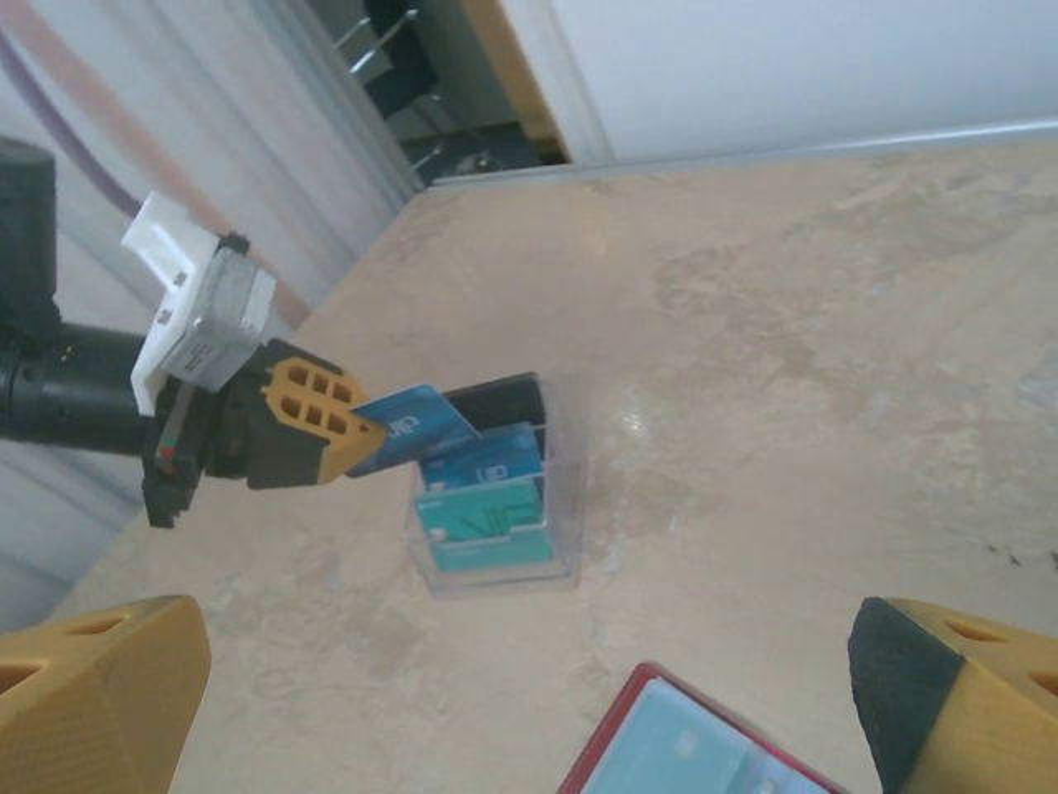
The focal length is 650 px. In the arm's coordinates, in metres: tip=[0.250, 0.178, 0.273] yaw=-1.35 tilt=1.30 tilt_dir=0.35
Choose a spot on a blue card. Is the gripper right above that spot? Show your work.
Blue card: at (414, 419)
Going straight down, the gripper lands: below the picture
Gap right in the picture: about -0.119 m
Gap up in the picture: about 0.186 m
Picture right, in the arm's axes = (cos(yaw), sin(yaw)) = (cos(-1.35), sin(-1.35)) = (0.219, -0.976)
Picture up, in the arm's axes = (-sin(yaw), cos(yaw)) = (0.976, 0.219)
Move = gap right * picture right + gap up * picture up = -0.119 * (0.219, -0.976) + 0.186 * (0.976, 0.219) = (0.155, 0.157) m
Goal = tip + move = (0.250, 0.178) + (0.155, 0.157) = (0.405, 0.335) m
Distance to move = sqrt(0.155^2 + 0.157^2) = 0.221 m
Lined up (within 0.02 m)? 0.221 >= 0.02, so no
